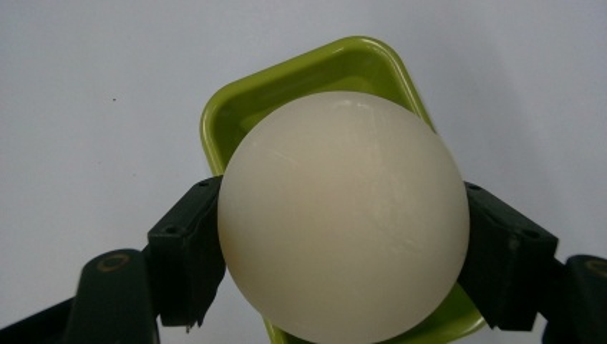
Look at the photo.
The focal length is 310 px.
Operator: Please report the distance between the lens and the cream-white ball @ column 344, row 215.
a. 7 centimetres
b. 5 centimetres
Robot: a
Operator: Check whether the distance from the camera to point column 55, row 99 exceeds 7.9 centimetres.
a. No
b. Yes
Robot: b
Operator: For this image, determine the depth of point column 430, row 182.
a. 7 centimetres
b. 3 centimetres
Robot: a
Operator: Check whether the distance from the camera to point column 49, row 85 is below 10 centimetres.
a. Yes
b. No
Robot: b
